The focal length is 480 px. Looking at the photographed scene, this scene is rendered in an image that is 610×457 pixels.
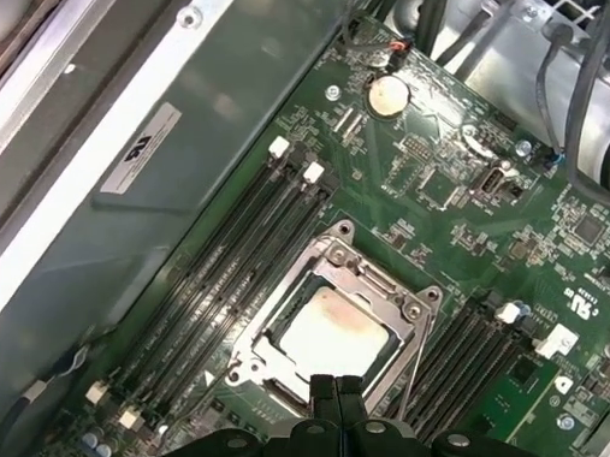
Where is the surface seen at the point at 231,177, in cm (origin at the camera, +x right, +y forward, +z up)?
(-3.7, 24.3, 2.6)

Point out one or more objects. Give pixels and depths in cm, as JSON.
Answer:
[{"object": "cpu cover", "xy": [400, 310], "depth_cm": 23.6}]

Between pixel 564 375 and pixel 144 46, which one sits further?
pixel 564 375

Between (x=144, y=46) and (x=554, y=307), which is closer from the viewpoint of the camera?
(x=144, y=46)

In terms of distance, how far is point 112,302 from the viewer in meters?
0.222

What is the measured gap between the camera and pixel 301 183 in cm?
23.3

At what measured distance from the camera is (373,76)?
23.4cm

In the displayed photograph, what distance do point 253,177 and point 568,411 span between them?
199mm

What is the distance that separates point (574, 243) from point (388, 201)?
9.8cm

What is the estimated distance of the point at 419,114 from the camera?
241 millimetres

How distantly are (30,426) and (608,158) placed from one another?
1.026ft

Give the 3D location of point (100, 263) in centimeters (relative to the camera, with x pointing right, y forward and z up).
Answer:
(-7.2, 16.8, -1.2)

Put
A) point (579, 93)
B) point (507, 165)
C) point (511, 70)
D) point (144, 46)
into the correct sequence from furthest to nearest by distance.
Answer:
point (511, 70) → point (507, 165) → point (579, 93) → point (144, 46)

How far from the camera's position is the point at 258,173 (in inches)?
9.39

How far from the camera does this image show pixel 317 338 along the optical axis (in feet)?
0.773

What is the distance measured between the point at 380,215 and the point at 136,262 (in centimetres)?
11.9

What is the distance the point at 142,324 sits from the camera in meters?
0.244

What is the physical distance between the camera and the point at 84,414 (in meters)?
0.246
